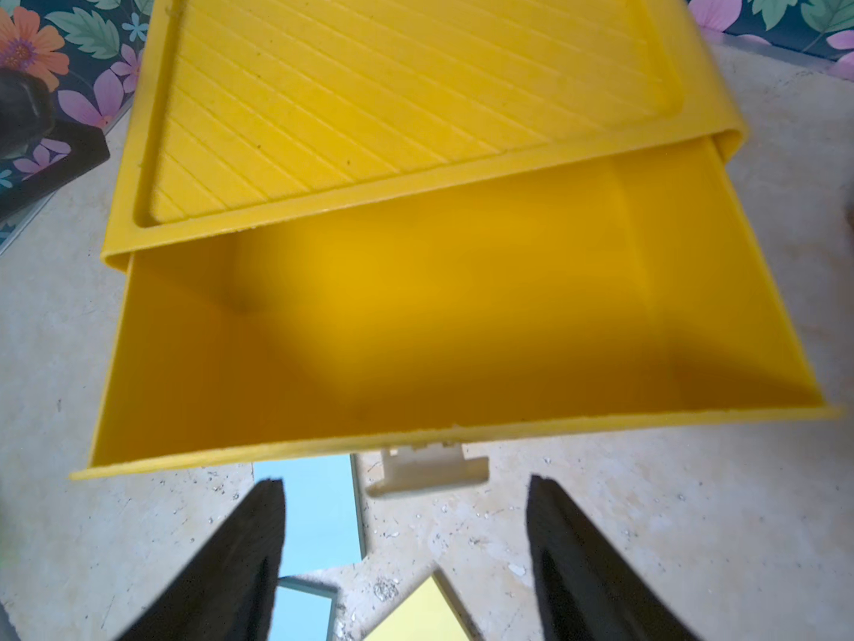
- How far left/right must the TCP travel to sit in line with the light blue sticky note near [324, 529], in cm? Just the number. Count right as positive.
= -4.9
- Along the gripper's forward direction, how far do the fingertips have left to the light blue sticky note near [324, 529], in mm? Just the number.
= 114
